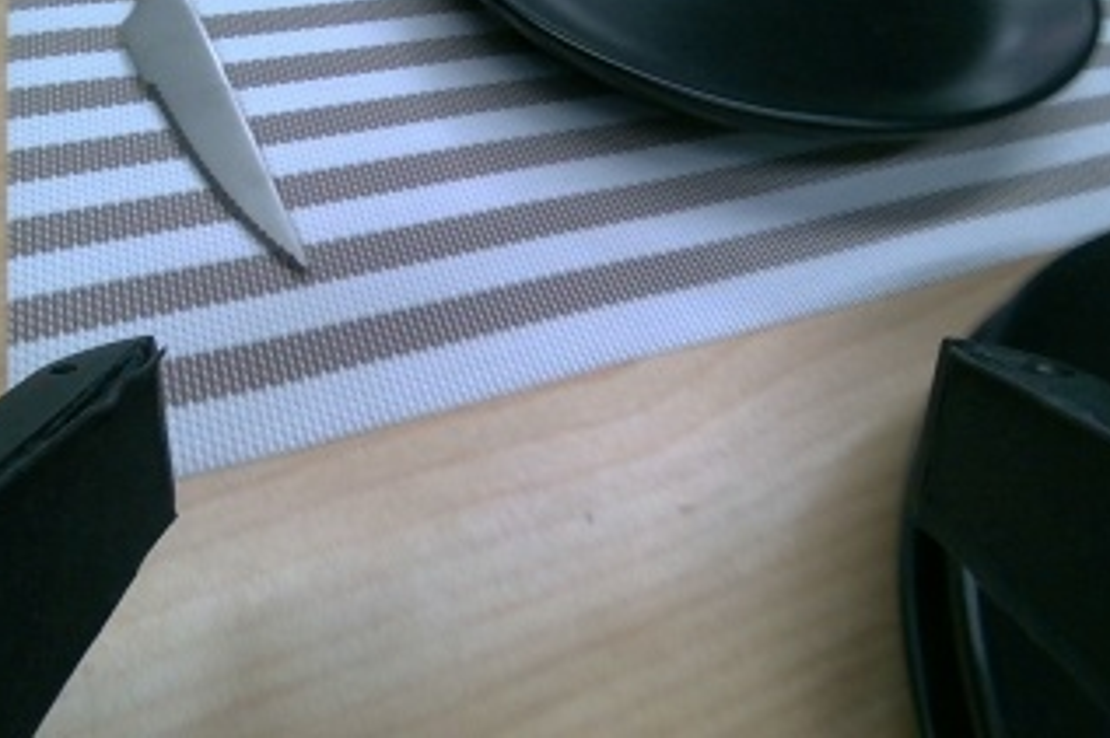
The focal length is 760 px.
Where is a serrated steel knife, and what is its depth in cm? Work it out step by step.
Location: (166, 40)
Edge pixels: (164, 105), (225, 76)
Apparent size = √((225 − 164)² + (105 − 76)²) = 68 px
Actual size ≈ 1.7 cm
Distance = focal length × actual size ÷ apparent size = 760 × 1.7 ÷ 68 = 19.0 cm
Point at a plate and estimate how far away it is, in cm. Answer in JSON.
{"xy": [863, 15], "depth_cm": 23.9}
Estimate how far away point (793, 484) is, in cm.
15.2
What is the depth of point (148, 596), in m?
0.127
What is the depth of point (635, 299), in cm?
17.4
